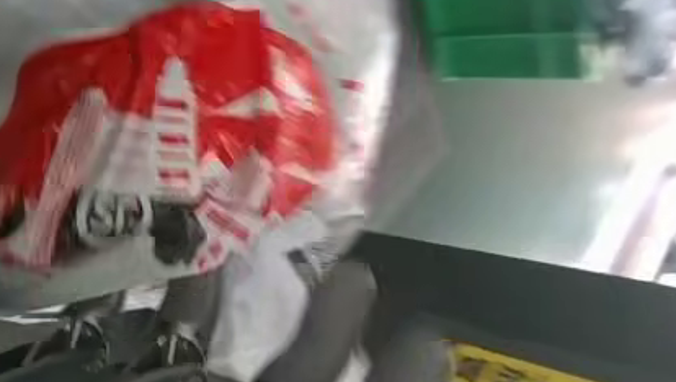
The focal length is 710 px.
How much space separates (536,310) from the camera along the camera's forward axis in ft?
0.944

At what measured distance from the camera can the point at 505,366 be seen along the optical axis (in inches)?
10.70

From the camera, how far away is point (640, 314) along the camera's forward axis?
0.270 metres

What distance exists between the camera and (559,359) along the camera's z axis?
0.267 metres

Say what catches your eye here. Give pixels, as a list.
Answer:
- package (105, 149)

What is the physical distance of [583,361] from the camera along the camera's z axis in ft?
0.865

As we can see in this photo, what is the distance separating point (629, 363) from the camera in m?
0.257
